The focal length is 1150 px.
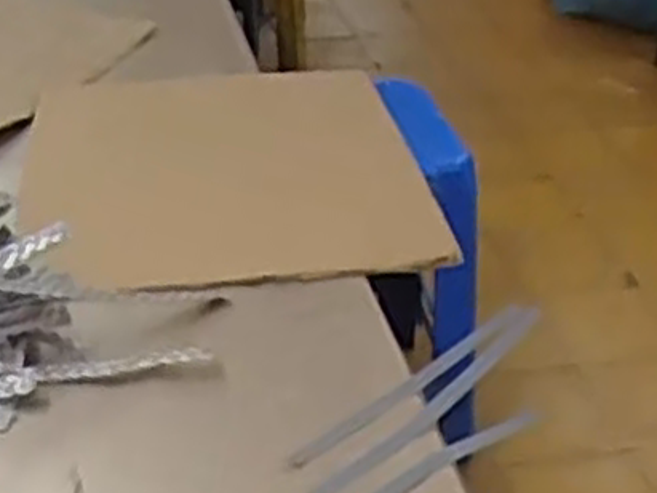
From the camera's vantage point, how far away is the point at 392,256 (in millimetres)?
1111

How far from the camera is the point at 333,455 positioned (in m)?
0.55

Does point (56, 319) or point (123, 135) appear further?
point (123, 135)

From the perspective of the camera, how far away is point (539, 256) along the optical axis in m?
1.80

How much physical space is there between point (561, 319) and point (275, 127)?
36.31 inches

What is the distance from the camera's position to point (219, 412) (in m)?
0.58

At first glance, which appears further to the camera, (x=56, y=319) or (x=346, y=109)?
(x=346, y=109)

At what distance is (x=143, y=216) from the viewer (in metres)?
1.04

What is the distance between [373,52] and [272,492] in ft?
7.62

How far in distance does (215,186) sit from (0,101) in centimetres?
19.8

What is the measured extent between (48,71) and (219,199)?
7.37 inches

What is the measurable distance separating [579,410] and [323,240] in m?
0.74

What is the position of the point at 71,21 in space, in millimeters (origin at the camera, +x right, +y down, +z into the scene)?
(-222, -193, 984)

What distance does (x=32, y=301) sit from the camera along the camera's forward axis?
586 millimetres

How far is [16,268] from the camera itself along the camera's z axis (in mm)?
594

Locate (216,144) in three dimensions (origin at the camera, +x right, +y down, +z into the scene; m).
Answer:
(-0.095, -0.086, 0.973)

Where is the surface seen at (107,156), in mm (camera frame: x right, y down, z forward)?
(-191, -78, 985)

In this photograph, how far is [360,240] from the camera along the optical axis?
107.9 cm

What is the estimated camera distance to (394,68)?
289.5 centimetres

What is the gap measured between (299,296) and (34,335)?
5.94 inches
